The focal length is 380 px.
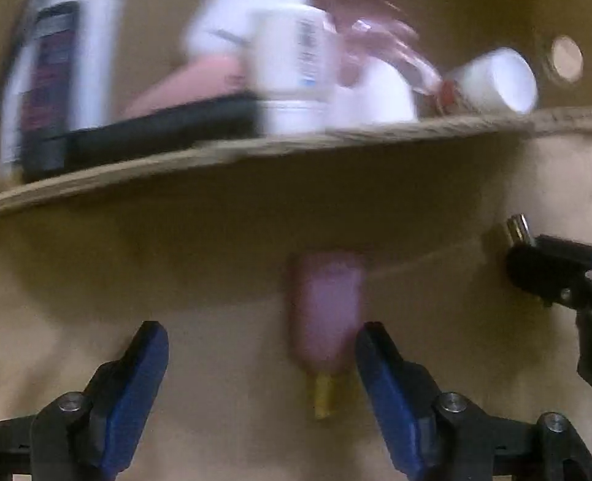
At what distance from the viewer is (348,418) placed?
0.129 m

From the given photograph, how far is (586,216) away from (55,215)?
25.5 centimetres

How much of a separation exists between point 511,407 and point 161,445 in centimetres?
14.7

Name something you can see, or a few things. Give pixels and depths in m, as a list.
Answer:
- pink lighter (326, 311): 0.131 m
- tan cushion (20, 302): 0.121 m

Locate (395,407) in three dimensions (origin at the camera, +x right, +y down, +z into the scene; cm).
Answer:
(2.4, 3.9, 8.1)

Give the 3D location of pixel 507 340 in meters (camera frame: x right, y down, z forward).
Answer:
(0.092, 0.044, 0.142)

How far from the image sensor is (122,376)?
8.4 cm

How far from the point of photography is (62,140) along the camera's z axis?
9.8cm

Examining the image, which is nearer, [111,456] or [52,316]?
[111,456]

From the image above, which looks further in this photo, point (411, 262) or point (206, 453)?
point (411, 262)

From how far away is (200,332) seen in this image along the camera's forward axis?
129 mm

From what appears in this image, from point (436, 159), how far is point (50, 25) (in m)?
0.165

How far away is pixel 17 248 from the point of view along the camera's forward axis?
124 mm

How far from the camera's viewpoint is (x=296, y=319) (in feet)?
0.434

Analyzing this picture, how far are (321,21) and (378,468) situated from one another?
163mm

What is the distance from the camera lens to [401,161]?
0.490 feet

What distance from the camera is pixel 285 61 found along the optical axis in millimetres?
109
